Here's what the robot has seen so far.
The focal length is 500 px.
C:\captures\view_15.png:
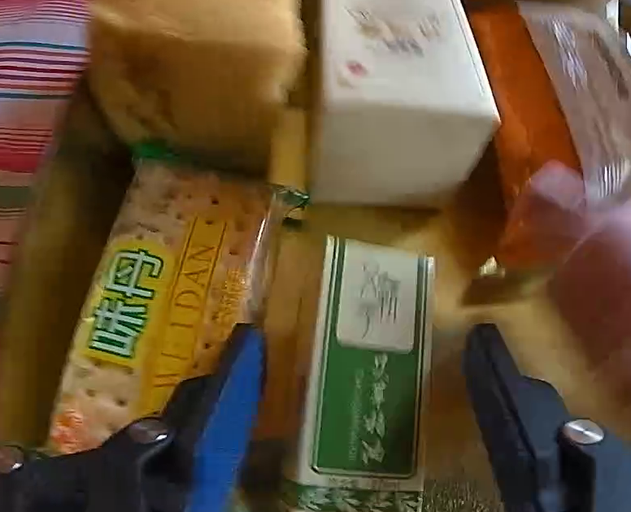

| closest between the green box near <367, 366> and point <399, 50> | the green box near <367, 366> |
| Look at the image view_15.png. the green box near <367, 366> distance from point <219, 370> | 1.4 inches |
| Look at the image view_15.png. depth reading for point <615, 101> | 5.5 inches |
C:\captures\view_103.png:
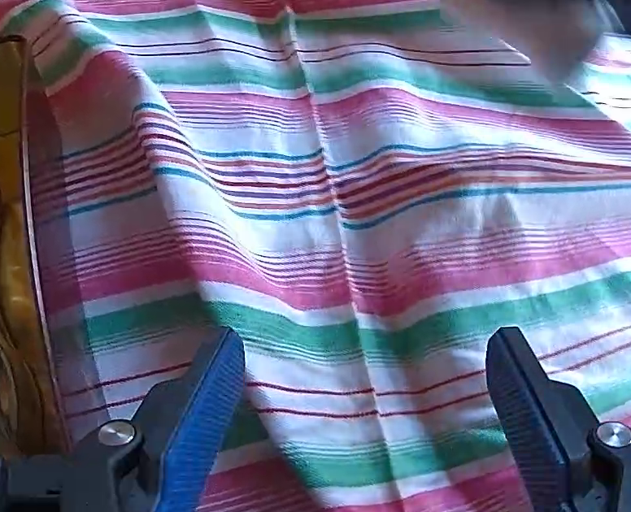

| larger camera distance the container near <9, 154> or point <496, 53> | point <496, 53> |
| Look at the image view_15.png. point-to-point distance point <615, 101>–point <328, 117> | 3.8 inches |
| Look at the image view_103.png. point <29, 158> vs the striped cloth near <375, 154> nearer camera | point <29, 158> |
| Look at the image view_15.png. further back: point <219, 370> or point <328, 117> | point <328, 117> |
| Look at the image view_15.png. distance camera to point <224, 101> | 5.3 inches |
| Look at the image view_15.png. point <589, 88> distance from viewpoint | 5.6 inches |
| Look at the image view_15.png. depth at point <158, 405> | 4.6 inches |
